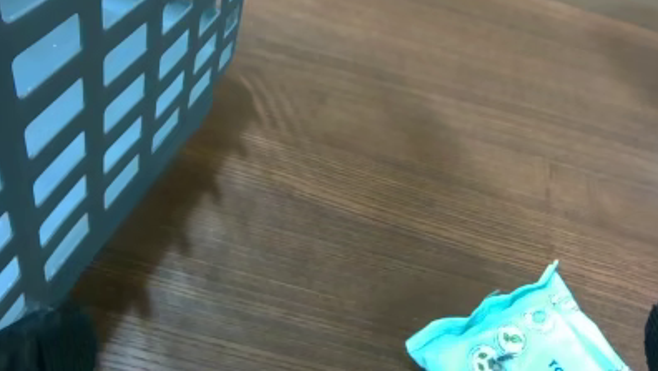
Gripper needs to face the packet at (522,361). What's the shift across and up/down?
1: 2.5 in to the left and 4.4 in up
2: 2.5 in to the right and 4.4 in down
3: 2.5 in to the right and 4.4 in up
4: 2.5 in to the left and 4.4 in down
Answer: 2: 2.5 in to the right and 4.4 in down
How far ahead of your fingertips is the packet at (522,361), counting only the way the gripper faces?
1: 0.9 in
2: 7.0 in
3: 3.5 in
4: 1.8 in
Answer: 3: 3.5 in
